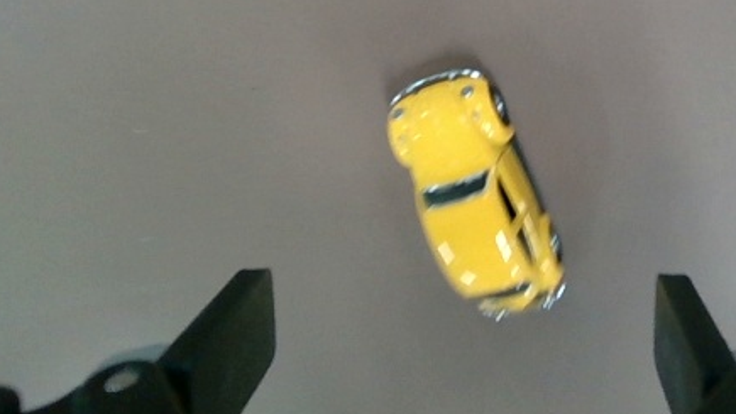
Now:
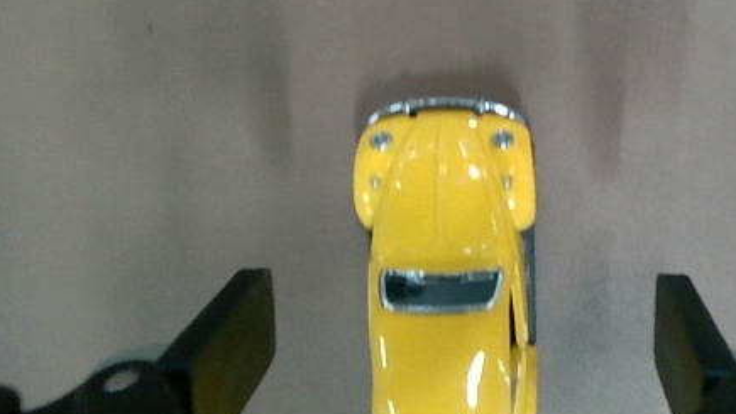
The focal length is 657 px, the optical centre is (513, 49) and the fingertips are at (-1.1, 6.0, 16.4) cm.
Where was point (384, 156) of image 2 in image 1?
[402, 122]
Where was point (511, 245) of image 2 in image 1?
[490, 153]
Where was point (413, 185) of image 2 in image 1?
[425, 133]
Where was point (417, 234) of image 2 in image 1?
[431, 161]
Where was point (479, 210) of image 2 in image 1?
[465, 137]
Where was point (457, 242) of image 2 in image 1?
[458, 160]
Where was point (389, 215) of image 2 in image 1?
[417, 155]
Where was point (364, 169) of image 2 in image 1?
[393, 134]
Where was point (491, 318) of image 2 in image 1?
[489, 199]
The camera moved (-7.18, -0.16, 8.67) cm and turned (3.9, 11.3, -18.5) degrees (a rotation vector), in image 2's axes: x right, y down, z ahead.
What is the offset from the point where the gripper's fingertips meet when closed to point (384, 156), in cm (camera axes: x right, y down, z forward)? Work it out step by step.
In image 1: (402, 122)
Lens distortion: small
Corrected for the turn = (402, 122) rotated by (-3.9, -11.3, 18.5) degrees = (236, 109)
Disparity in x = 236 - 384 = -148 px
Pixels from centre = 236 - 513 = -277 px
Depth = (focal length × move right - pixels from centre × move ahead) / disparity = (657 × (-7.18) - (-277) × 8.67) / (-148) = (-4717.26 - (-2401.59)) / (-148) = -2315.67 / (-148) = 15.6 cm
Right of the camera = (x - centre x) × depth / focal length = (384 - 513) × 15.6 / 657 = -3.1 cm
Down from the camera = (y - centre y) × depth / focal length = (156 - 49) × 15.6 / 657 = 2.5 cm
From the fingertips = (right, down, depth) - fingertips = (-3.1, 2.5, 15.6) - (-1.1, 6.0, 16.4) = (-2.0, -3.5, -0.8) cm
Would closing now pinch that exact spot? no
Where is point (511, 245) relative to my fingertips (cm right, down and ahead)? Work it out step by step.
In image 1: (490, 153)
Lens distortion: small
Corrected for the turn = (490, 153) rotated by (-3.9, -11.3, 18.5) degrees = (318, 168)
Disparity in x = 318 - 511 = -193 px
Pixels from centre = 318 - 513 = -195 px
Depth = (focal length × move right - pixels from centre × move ahead) / disparity = (657 × (-7.18) - (-195) × 8.67) / (-193) = (-4717.26 - (-1690.65)) / (-193) = -3026.61 / (-193) = 15.7 cm
Right of the camera = (x - centre x) × depth / focal length = (511 - 513) × 15.7 / 657 = 0.0 cm
Down from the camera = (y - centre y) × depth / focal length = (245 - 49) × 15.7 / 657 = 4.7 cm
From the fingertips = (right, down, depth) - fingertips = (0.0, 4.7, 15.7) - (-1.1, 6.0, 16.4) = (1.1, -1.3, -0.7) cm
Would closing now pinch that exact spot? maybe
